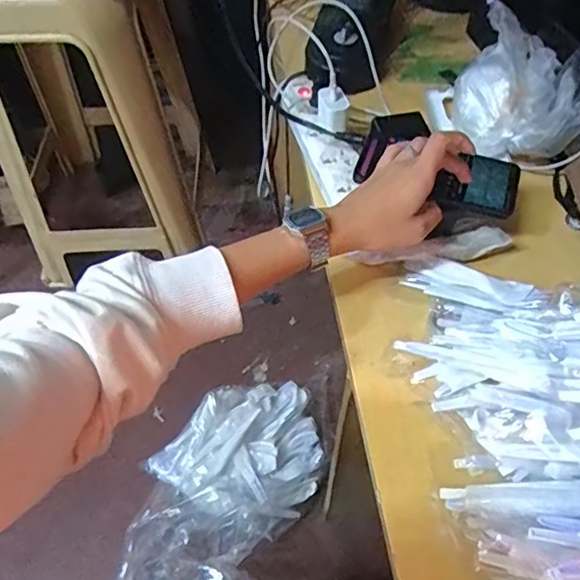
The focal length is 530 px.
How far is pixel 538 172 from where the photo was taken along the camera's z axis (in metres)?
0.61

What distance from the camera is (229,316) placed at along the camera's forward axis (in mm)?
399

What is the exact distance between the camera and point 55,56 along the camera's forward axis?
3.367 feet

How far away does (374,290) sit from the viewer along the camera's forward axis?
53.0 centimetres

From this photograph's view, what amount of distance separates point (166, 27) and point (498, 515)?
1.12m

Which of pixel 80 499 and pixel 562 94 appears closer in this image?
pixel 562 94

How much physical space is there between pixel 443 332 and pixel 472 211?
0.13 meters

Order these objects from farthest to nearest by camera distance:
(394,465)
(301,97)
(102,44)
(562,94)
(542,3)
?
(102,44)
(542,3)
(301,97)
(562,94)
(394,465)

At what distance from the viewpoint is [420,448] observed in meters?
0.43

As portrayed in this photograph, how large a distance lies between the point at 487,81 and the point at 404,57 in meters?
0.21

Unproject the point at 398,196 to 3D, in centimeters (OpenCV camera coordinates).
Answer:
(9.0, -7.7, 44.3)

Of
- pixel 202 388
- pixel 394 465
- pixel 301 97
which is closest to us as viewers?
pixel 394 465

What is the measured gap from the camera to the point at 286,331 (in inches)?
45.18

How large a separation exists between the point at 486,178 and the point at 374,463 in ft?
1.00

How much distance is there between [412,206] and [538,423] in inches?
7.80

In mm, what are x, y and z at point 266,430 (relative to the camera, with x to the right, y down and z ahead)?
(-44, 260, 965)

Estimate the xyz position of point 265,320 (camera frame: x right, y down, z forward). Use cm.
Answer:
(-5.4, 6.9, 116.6)

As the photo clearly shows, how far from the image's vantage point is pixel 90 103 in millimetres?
1262

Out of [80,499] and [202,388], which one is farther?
[202,388]

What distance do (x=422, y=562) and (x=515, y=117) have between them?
0.46 metres

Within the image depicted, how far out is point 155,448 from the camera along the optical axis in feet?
3.32

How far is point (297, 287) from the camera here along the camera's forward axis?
1193 mm
